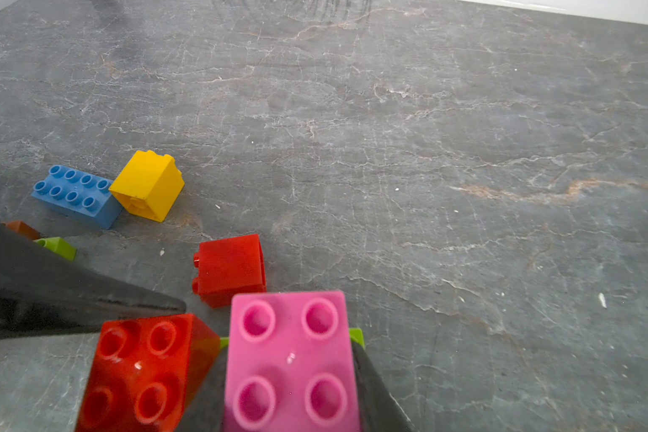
how far to the pink brick at column 290, row 367 from the fingertips
Answer: About 1.1 inches
